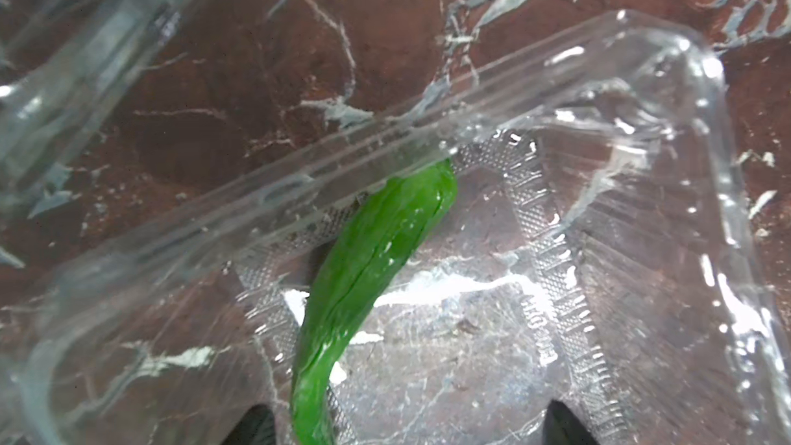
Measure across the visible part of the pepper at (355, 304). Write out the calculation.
Actual span ≈ 8.4 cm
Opposite edges: (297, 439), (412, 174)
Span in pixels = sqrt((412 - 297)^2 + (439 - 174)^2) = 289 px
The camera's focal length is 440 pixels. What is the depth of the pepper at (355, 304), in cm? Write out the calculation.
Distance = focal length * actual span / span in pixels = 440 * 8.4 / 289 = 12.8 cm
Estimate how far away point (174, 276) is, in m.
0.126
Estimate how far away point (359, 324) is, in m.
0.122
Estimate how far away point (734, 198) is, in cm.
14.8
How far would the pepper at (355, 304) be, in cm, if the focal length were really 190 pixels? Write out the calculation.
Distance = focal length * actual span / span in pixels = 190 * 8.4 / 289 = 5.5 cm
